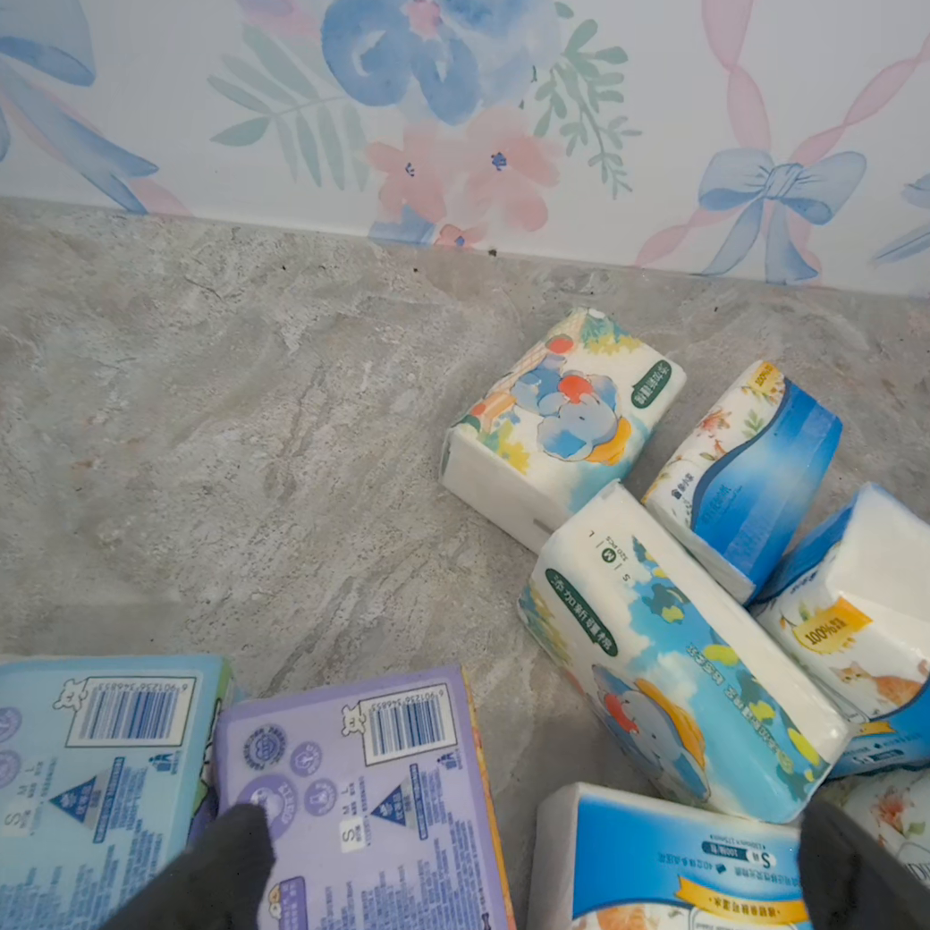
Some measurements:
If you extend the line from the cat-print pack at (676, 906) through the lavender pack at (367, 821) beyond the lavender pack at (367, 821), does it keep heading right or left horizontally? Left.
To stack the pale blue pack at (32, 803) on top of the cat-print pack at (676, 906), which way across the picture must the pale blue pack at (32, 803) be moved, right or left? Right.
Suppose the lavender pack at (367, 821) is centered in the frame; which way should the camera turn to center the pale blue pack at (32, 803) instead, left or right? Left.
